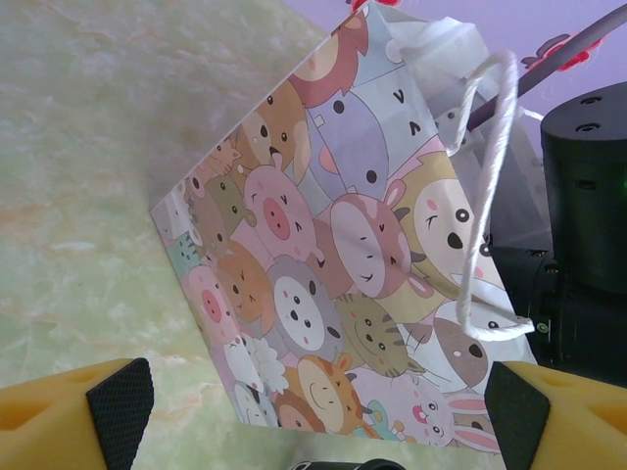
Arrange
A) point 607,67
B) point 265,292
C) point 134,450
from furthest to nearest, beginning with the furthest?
point 607,67, point 265,292, point 134,450

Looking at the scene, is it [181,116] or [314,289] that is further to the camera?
[181,116]

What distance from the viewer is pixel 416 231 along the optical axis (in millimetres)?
170

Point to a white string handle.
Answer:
[485, 186]

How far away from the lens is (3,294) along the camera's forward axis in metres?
0.268

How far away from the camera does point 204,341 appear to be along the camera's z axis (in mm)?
345

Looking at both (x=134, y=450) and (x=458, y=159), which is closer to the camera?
(x=134, y=450)

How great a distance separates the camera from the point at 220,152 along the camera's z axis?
0.834ft

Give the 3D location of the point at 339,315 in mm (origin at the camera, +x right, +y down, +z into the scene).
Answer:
(15, 46, 218)

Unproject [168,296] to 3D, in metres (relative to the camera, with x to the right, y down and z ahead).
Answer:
(-0.128, 0.054, 0.338)

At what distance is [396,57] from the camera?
0.156 m

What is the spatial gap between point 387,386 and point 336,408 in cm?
5.3

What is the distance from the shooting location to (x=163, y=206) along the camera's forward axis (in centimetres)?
33.5

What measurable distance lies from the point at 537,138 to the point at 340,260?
0.139 metres

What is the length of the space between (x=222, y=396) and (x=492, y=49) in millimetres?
651

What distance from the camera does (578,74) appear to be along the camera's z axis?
67.1 centimetres

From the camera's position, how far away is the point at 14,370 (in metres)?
0.260

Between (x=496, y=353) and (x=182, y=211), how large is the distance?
0.247 m
